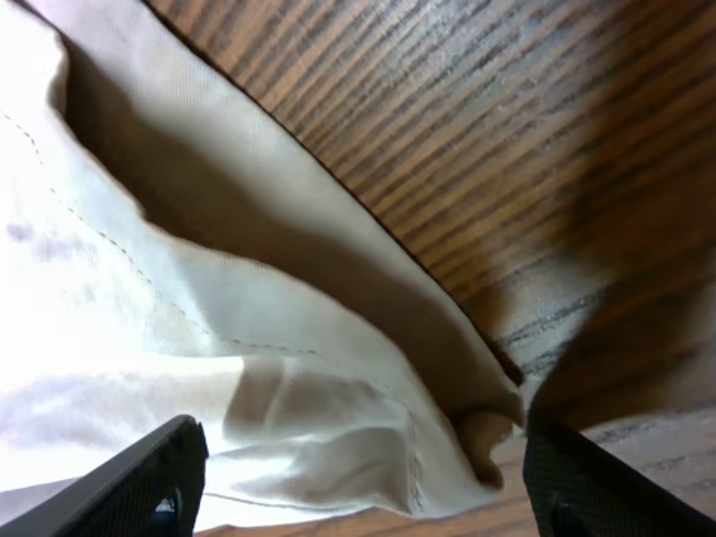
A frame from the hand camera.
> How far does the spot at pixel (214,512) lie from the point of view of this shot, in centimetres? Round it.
14 cm
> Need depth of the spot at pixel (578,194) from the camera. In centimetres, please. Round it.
7 cm
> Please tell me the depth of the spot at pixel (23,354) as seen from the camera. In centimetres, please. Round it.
13 cm
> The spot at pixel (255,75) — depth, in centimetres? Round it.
8 cm
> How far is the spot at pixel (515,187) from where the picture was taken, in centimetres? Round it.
7 cm
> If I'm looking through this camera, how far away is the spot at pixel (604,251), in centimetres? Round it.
7 cm
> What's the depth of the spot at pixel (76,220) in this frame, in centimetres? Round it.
10 cm
